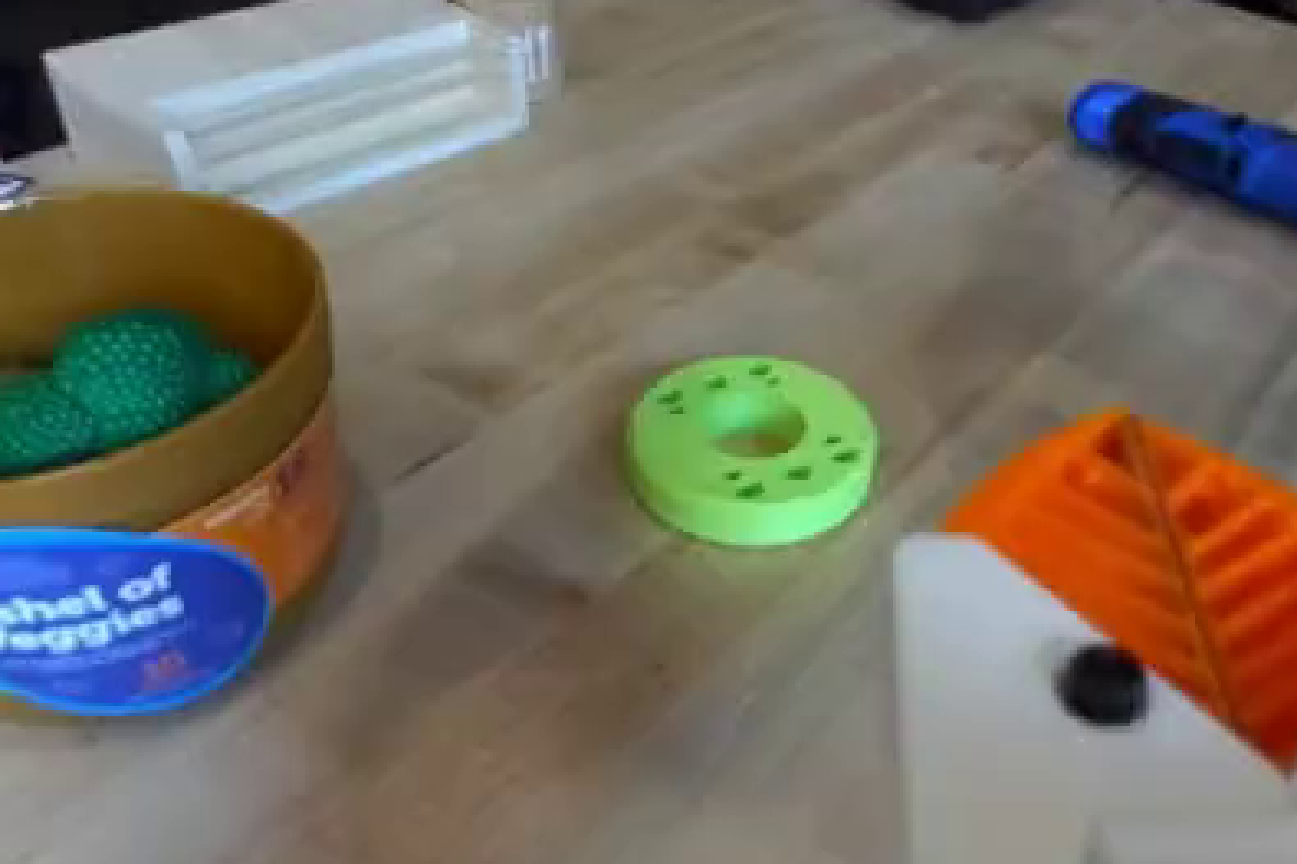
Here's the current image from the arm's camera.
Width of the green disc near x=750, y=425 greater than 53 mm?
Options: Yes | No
Yes
